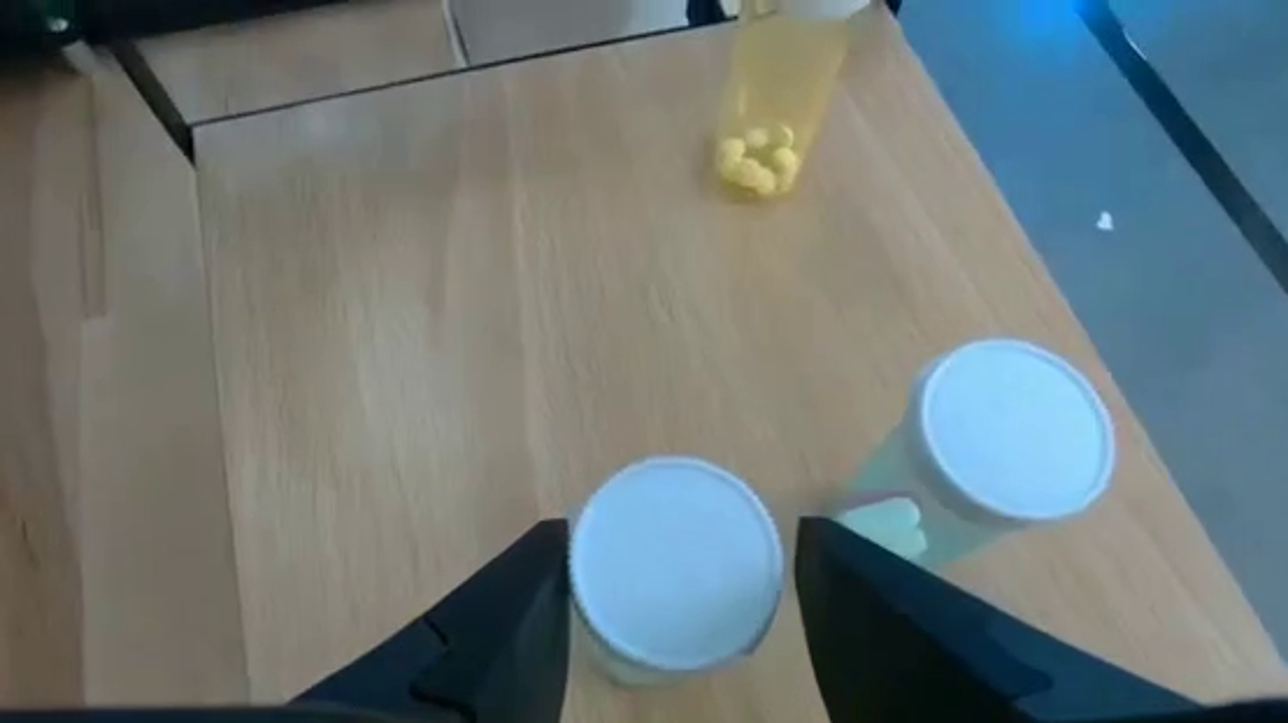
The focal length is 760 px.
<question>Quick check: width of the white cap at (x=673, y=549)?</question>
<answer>2.6 cm</answer>
